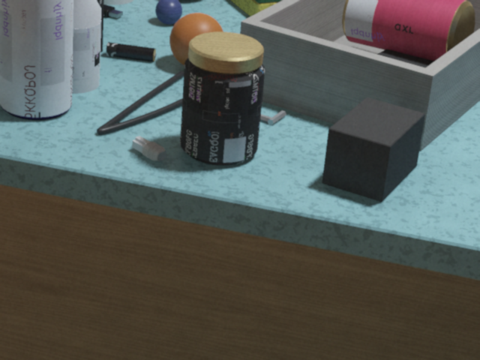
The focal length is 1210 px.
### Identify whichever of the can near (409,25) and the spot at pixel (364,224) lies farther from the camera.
The can near (409,25)

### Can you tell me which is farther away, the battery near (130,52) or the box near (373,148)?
The battery

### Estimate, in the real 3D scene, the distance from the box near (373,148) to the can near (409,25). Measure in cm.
24.8 cm

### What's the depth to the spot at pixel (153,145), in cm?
104.8 cm

